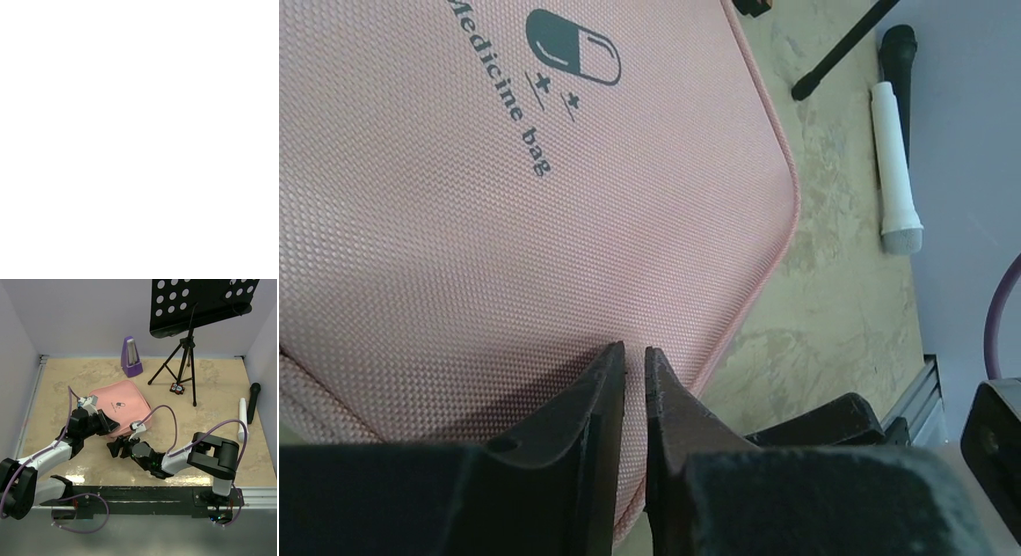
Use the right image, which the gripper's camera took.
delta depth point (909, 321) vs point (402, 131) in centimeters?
56.2
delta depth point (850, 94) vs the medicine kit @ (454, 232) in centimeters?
45.6
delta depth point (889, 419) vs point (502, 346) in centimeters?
45.3
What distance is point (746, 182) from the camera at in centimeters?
21.7
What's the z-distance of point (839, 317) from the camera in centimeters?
49.2
